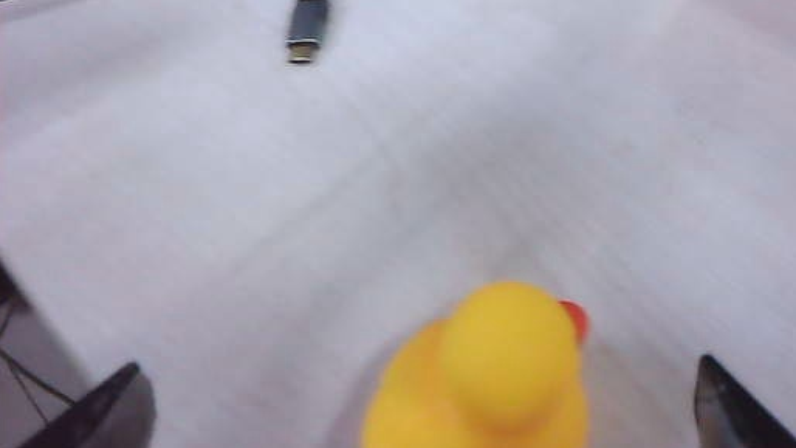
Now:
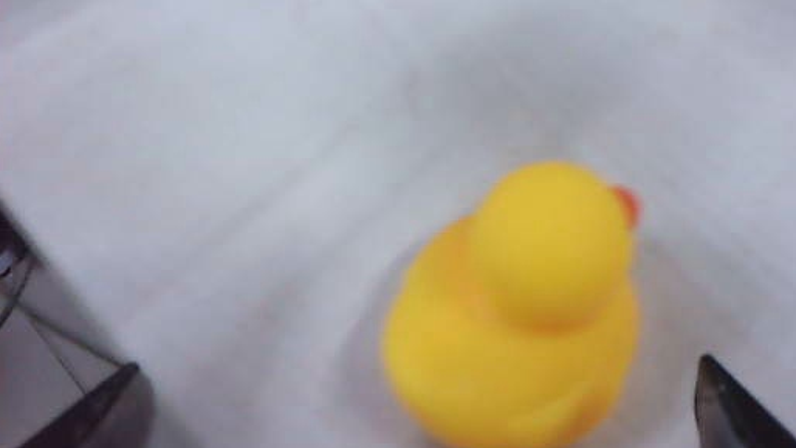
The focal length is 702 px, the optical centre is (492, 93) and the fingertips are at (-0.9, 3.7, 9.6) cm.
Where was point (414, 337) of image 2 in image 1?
[389, 435]
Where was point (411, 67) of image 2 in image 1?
[393, 169]
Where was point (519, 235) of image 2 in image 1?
[480, 351]
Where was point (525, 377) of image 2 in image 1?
out of view
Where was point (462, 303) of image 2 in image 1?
[430, 407]
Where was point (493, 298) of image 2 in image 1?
[457, 405]
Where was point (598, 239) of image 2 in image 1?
[547, 355]
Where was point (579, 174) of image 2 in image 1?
[536, 292]
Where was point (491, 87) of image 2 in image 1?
[465, 190]
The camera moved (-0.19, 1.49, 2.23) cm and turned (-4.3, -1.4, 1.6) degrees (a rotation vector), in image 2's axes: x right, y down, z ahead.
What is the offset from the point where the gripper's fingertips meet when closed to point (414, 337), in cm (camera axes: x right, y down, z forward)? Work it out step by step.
Match in image 1: (389, 435)
Lens distortion: small
With the camera's turn undone = (389, 435) rotated by (4.3, 1.4, -1.6) degrees = (418, 373)
Shift in y = 373 - 337 = 36 px
Pixels from centre = 373 - 93 = 280 px
Depth = (focal length × move down - pixels from centre × move ahead) / shift = (702 × 1.49 - 280 × 2.23) / 36 = (1045.98 - 624.4) / 36 = 421.58 / 36 = 11.7 cm
Right of the camera = (x - centre x) × depth / focal length = (414 - 492) × 11.7 / 702 = -1.3 cm
Down from the camera = (y - centre y) × depth / focal length = (337 - 93) × 11.7 / 702 = 4.1 cm
From the fingertips = (right, down, depth) - fingertips = (-1.3, 4.1, 11.7) - (-0.9, 3.7, 9.6) = (-0.4, 0.4, 2.1) cm
Between the fingers? no
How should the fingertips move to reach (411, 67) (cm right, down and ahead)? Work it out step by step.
Match in image 1: (393, 169)
Lens distortion: small
With the camera's turn undone = (393, 169) rotated by (4.3, 1.4, -1.6) degrees = (412, 118)
Shift in y = 118 - 67 = 51 px
Pixels from centre = 118 - 93 = 25 px
Depth = (focal length × move down - pixels from centre × move ahead) / shift = (702 × 1.49 - 25 × 2.23) / 51 = (1045.98 - 55.75) / 51 = 990.23 / 51 = 19.4 cm
Right of the camera = (x - centre x) × depth / focal length = (411 - 492) × 19.4 / 702 = -2.2 cm
Down from the camera = (y - centre y) × depth / focal length = (67 - 93) × 19.4 / 702 = -0.7 cm
From the fingertips = (right, down, depth) - fingertips = (-2.2, -0.7, 19.4) - (-0.9, 3.7, 9.6) = (-1.3, -4.4, 9.8) cm
Between the fingers? no
